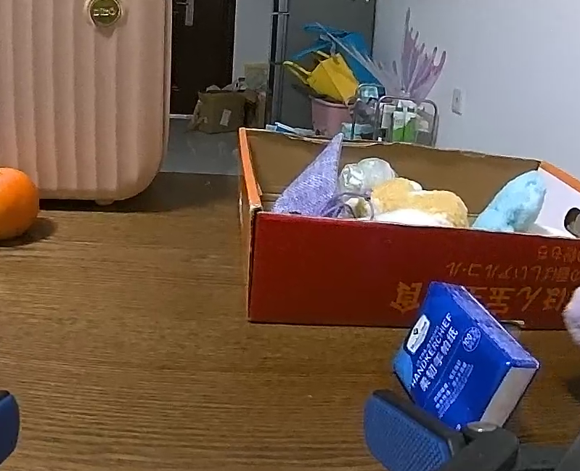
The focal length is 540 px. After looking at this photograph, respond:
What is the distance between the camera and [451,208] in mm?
389

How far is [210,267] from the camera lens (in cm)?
38.0

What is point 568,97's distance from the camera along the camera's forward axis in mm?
1202

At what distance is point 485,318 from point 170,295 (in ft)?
0.64

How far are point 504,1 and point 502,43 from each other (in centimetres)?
13.4

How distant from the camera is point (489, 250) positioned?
31.3 centimetres

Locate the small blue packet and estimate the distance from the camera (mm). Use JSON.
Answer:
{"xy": [461, 366], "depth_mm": 235}

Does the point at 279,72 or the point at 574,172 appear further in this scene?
the point at 279,72

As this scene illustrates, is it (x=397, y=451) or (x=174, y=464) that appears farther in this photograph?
(x=174, y=464)

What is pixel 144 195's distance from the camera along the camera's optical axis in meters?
0.51

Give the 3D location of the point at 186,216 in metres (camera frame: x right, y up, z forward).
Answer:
(-0.089, 0.017, 0.464)

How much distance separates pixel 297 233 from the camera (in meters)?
0.30

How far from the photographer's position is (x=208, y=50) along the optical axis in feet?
14.74

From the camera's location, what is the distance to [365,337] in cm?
31.8

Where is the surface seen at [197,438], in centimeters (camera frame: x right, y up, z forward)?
(-3.9, -8.9, 22.5)

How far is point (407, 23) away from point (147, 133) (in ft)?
7.29

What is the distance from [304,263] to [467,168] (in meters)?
0.30

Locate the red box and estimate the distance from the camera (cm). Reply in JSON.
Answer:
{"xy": [406, 276], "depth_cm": 31.5}

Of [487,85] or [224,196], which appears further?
[487,85]
